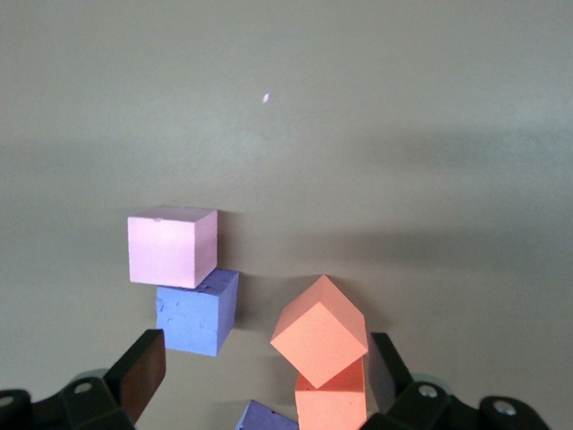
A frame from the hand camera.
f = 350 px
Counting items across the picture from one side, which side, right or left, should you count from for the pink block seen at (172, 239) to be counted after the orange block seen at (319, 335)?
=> Right
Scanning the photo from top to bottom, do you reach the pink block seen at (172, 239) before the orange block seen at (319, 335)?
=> Yes
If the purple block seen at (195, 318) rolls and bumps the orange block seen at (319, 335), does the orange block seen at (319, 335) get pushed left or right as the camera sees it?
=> Right
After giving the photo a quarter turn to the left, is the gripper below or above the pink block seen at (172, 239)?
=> Above
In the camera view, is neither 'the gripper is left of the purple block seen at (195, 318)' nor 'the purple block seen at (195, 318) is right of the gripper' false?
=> No
